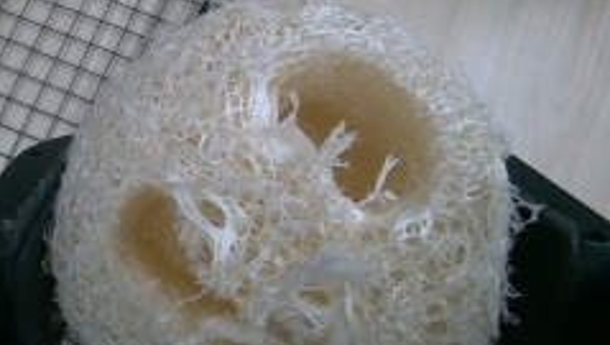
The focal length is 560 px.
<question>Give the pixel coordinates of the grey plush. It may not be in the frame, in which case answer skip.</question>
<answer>skip</answer>
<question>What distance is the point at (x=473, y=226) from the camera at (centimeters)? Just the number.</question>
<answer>7.4</answer>
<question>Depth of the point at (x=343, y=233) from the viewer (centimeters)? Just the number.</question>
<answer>6.9</answer>
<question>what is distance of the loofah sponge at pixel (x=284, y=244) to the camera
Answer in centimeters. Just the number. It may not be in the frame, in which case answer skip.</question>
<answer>6.8</answer>
